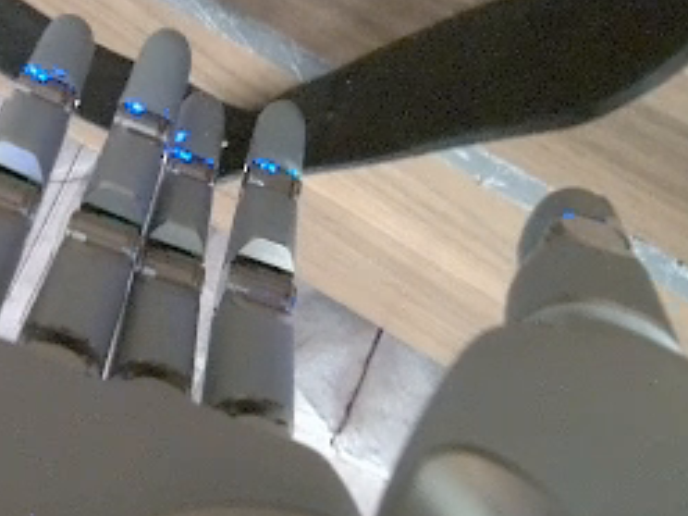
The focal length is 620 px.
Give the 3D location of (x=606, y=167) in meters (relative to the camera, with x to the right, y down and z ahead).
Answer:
(0.069, -0.023, 0.196)

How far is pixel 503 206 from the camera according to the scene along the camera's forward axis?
0.794 feet

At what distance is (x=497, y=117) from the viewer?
141 mm

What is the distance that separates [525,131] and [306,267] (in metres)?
0.30

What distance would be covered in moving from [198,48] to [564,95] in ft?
0.49

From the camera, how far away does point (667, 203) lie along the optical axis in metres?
0.20

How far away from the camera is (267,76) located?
230mm

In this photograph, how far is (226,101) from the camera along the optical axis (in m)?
0.26

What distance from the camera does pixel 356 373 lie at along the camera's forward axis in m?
0.48

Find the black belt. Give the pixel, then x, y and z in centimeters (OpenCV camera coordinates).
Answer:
[503,59], at (3.2, -4.0, 14.7)

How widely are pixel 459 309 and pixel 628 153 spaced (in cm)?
18.1

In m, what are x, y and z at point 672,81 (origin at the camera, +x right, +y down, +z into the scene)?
(0.069, -0.036, 0.159)

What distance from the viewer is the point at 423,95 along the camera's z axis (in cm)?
16.3

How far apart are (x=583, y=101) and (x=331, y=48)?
93 millimetres

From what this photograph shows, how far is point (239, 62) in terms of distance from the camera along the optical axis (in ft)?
0.75
